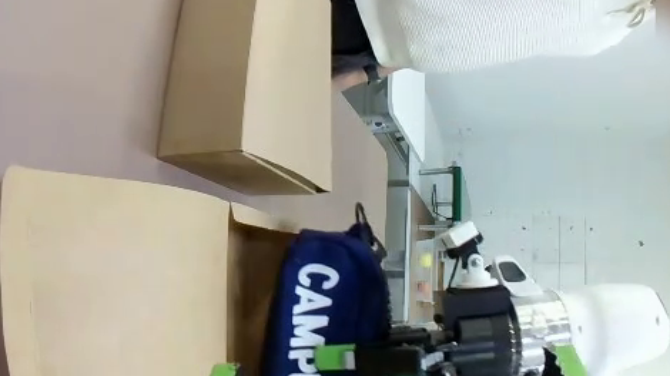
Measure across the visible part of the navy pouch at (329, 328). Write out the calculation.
Physical span: about 10.8 cm
Edges: (270, 319), (385, 338)
Span in pixels = sqrt((385 - 270)^2 + (338 - 319)^2) = 117 px
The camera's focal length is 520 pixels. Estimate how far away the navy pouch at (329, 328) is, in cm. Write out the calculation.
Depth = focal length * physical span / span in pixels = 520 * 10.8 / 117 = 48.0 cm
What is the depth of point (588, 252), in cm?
335.9
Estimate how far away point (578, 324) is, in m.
0.448
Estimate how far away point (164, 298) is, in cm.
31.5
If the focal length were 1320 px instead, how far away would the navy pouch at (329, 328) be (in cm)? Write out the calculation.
Depth = focal length * physical span / span in pixels = 1320 * 10.8 / 117 = 121.8 cm
